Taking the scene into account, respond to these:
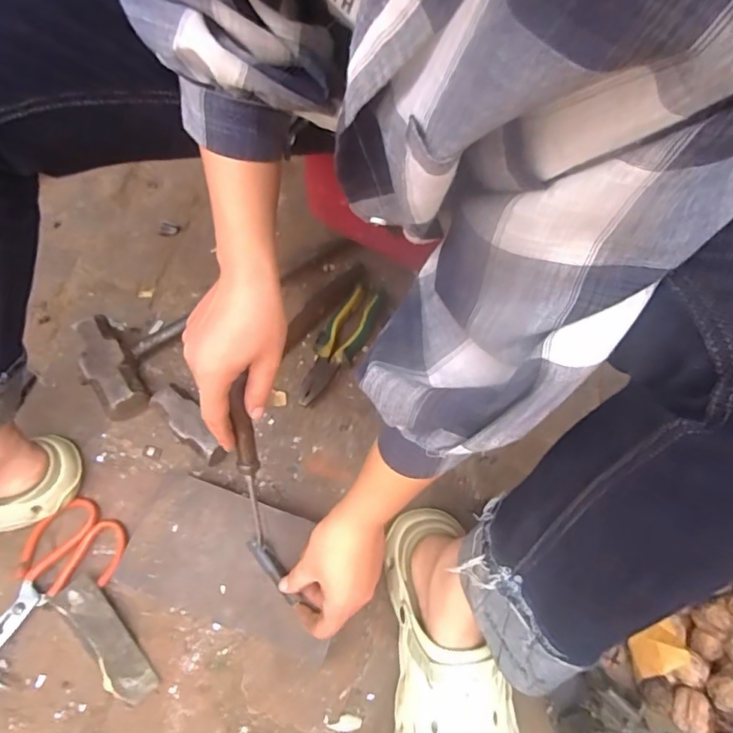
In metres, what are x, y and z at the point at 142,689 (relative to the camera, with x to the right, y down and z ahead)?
(-0.219, 0.313, 0.524)

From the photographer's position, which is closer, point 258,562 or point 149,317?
point 258,562

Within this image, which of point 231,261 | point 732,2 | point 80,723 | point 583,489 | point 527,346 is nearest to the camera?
point 732,2

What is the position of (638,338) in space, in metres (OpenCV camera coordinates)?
(0.136, -0.015, 0.272)

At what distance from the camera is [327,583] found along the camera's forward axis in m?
0.460

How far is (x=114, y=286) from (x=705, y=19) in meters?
0.716

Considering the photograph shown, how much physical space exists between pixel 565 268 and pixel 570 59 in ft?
0.386

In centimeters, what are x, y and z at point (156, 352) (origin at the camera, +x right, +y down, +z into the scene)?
(-27.0, -1.9, 66.8)

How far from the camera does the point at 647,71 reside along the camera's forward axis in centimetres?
16.1

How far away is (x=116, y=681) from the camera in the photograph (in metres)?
0.522

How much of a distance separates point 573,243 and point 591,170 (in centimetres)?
4.3

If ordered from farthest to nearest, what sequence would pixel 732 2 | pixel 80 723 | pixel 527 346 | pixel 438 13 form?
pixel 80 723 > pixel 527 346 > pixel 438 13 > pixel 732 2

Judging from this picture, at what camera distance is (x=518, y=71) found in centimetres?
16.6

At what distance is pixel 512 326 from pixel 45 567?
0.545 meters

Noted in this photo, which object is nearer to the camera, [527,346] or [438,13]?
[438,13]

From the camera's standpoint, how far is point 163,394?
0.613 meters

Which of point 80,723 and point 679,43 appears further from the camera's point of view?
point 80,723

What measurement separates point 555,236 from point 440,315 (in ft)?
0.354

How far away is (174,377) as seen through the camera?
2.180ft

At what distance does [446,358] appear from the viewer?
1.112 feet

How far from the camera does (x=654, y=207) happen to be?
21.7 cm

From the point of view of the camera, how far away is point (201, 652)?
548 millimetres

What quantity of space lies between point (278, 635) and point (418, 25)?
19.92 inches
